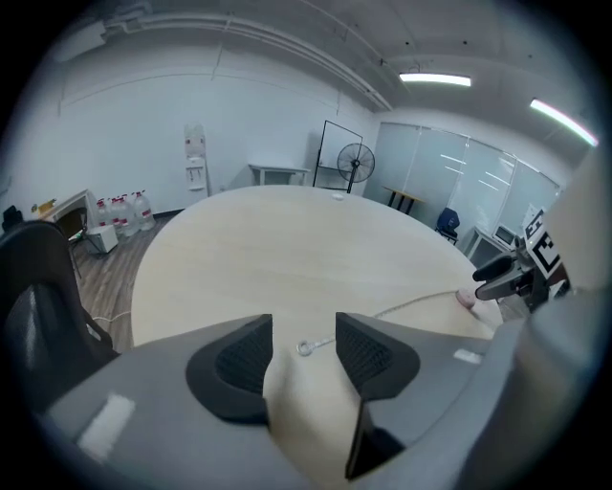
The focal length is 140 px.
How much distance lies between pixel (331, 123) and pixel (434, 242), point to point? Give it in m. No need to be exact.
Approx. 2.9 meters.
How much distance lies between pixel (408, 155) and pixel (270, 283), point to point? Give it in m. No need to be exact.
Approx. 4.0 meters.
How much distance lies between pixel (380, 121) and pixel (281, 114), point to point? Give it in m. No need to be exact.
Approx. 2.7 meters.
